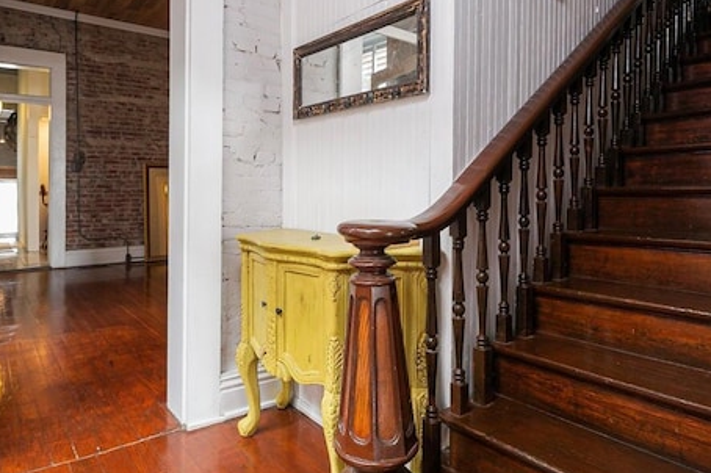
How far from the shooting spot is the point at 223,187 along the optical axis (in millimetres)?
2436

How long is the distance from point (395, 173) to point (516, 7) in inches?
33.6

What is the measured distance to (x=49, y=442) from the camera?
2.23 m

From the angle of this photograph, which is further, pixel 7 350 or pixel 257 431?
pixel 7 350

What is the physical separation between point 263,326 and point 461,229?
1.00 metres

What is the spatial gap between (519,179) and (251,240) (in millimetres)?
1210

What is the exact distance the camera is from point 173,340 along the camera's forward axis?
249 centimetres

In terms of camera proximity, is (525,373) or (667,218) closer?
(525,373)

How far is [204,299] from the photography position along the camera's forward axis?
2.41m

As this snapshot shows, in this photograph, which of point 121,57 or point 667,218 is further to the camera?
point 121,57

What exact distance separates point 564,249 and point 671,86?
133 centimetres

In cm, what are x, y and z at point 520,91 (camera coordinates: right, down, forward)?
(70, -62, 201)

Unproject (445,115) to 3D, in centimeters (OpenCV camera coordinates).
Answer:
(34, -46, 178)

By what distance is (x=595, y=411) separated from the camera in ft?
5.07

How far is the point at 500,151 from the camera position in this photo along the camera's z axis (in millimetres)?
1706

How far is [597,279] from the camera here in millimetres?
2020

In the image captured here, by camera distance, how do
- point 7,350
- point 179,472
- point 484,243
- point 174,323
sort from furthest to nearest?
point 7,350, point 174,323, point 179,472, point 484,243

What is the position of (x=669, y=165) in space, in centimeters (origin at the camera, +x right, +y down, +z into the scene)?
(147, -34, 223)

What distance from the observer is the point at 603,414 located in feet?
5.01

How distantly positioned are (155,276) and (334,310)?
4869 mm

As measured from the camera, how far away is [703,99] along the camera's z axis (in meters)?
2.48

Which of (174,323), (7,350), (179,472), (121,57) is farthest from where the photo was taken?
(121,57)

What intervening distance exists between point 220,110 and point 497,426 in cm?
184
